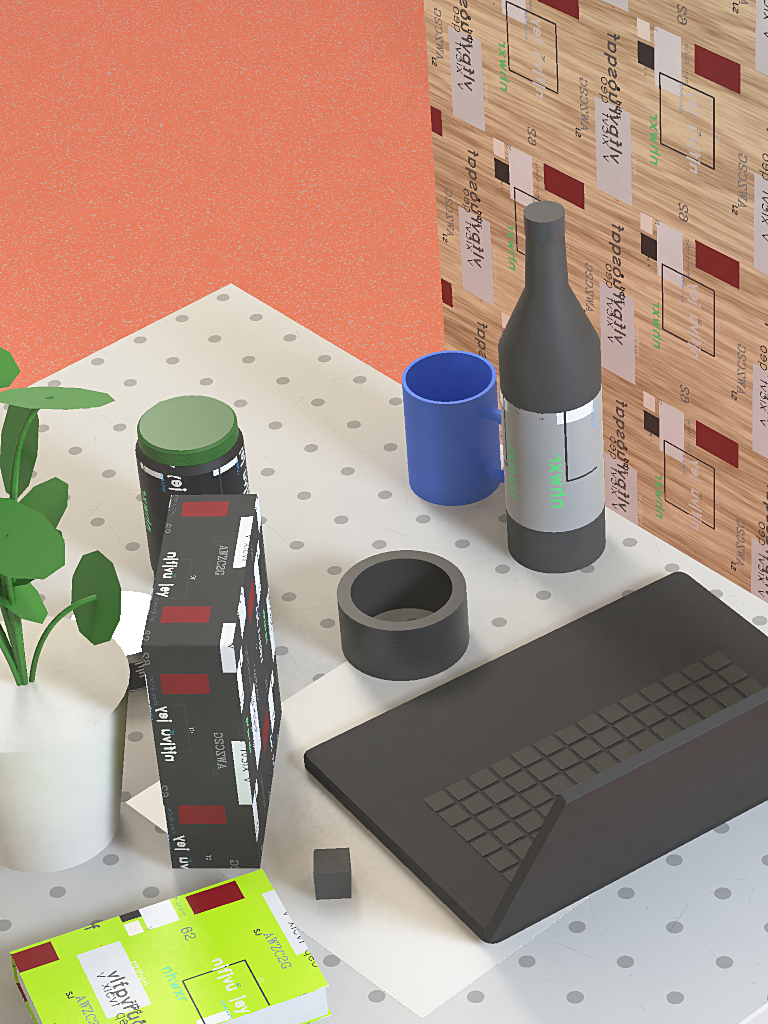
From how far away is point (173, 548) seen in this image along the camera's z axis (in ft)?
7.020

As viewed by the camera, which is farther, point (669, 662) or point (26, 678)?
point (669, 662)

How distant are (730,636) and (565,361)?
237 millimetres

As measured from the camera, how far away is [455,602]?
231.7 cm

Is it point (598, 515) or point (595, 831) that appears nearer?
point (595, 831)

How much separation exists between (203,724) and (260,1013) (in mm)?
197

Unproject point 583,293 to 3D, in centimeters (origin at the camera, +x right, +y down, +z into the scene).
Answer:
(17.8, -19.5, 281.4)

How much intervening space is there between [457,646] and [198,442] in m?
0.245

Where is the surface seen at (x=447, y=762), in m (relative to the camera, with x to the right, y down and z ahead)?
(0.045, 0.177, 2.230)

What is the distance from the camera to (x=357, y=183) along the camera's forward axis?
4.336 meters

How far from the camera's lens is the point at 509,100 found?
2.771m

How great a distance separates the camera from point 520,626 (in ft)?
7.764

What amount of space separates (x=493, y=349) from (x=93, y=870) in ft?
3.052

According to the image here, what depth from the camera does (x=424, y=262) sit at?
4.162 m

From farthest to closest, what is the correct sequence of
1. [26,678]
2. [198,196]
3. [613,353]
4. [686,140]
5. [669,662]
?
[198,196], [613,353], [686,140], [669,662], [26,678]

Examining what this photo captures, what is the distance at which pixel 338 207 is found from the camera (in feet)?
14.069

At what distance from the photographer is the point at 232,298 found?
2.757 m

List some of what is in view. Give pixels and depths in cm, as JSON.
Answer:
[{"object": "mug", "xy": [452, 427], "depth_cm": 244.7}]
